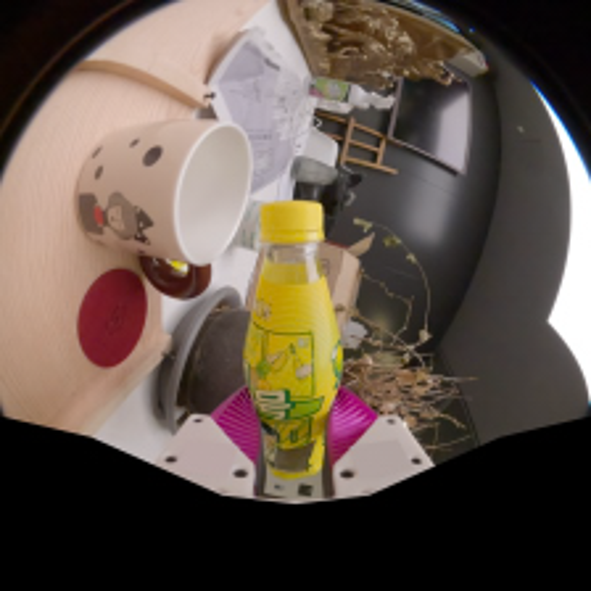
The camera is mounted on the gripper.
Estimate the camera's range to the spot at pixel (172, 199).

78 mm

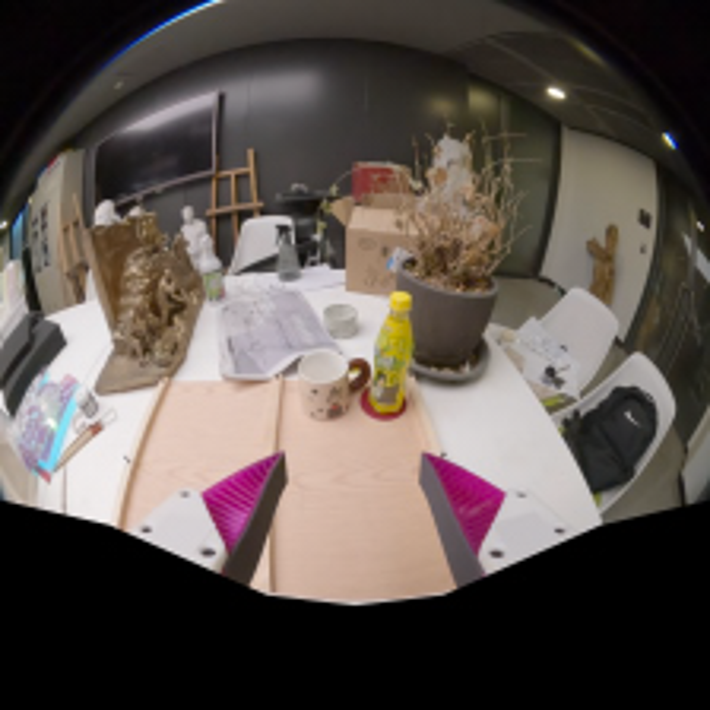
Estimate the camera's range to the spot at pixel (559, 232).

2833 mm

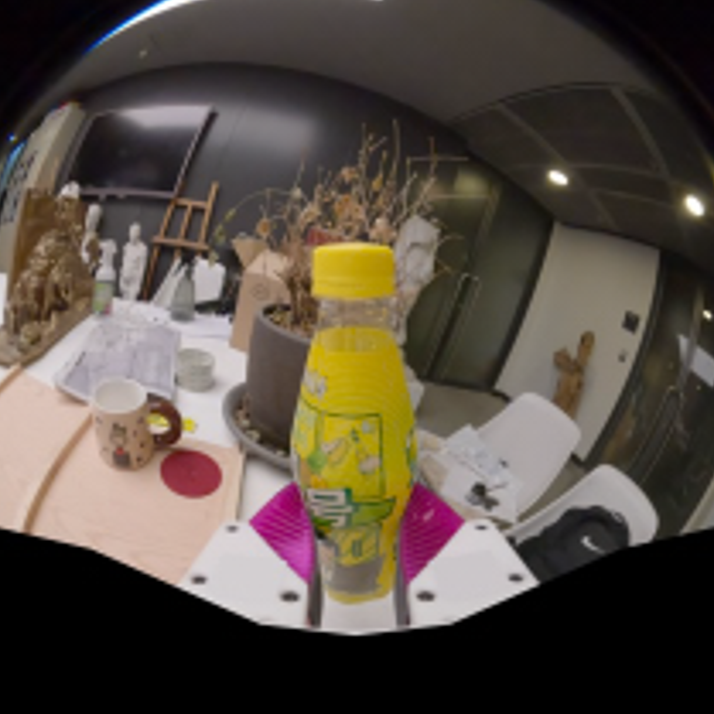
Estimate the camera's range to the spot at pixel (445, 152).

2356 mm

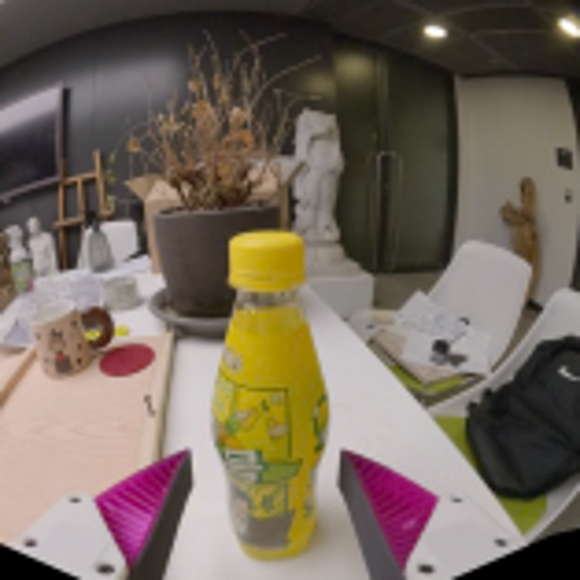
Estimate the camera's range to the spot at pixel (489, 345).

995 mm

